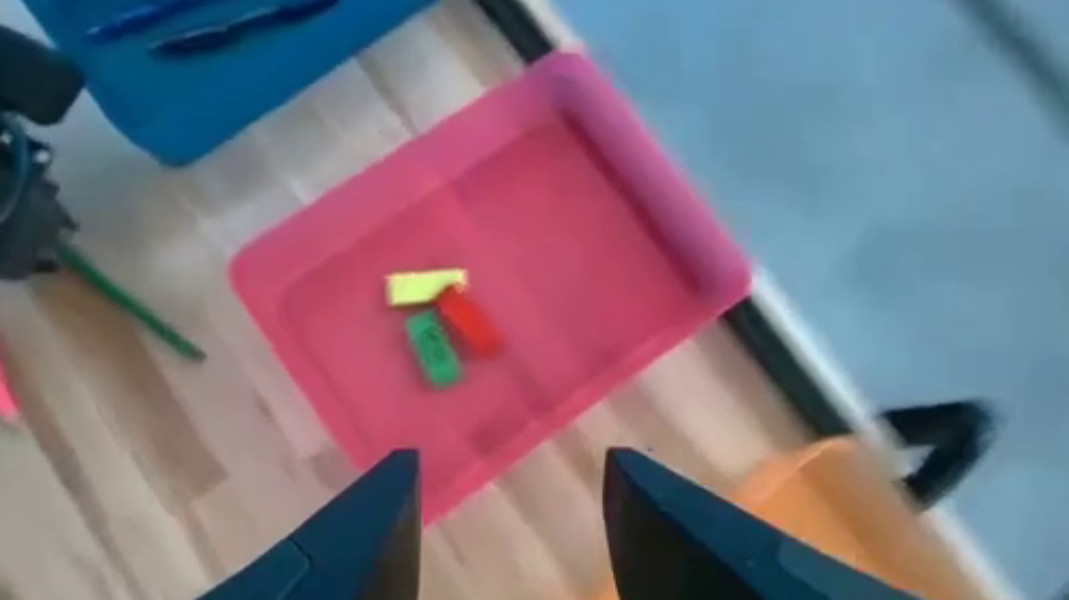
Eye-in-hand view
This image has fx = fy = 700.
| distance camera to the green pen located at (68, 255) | 45 cm |
